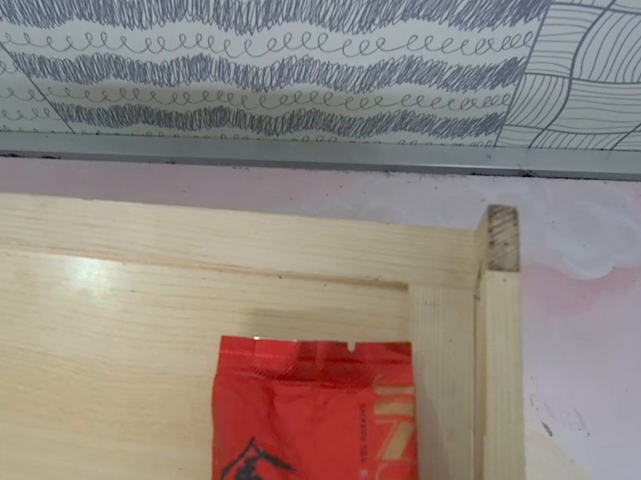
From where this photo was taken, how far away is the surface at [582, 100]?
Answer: 37.8 cm
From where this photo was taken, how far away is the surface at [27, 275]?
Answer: 15.7 cm
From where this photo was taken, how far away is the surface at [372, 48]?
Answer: 35.5 cm
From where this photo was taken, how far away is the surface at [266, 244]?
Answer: 15.3 cm
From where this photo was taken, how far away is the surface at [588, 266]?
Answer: 36.5 cm
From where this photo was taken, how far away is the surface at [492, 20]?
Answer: 32.6 cm
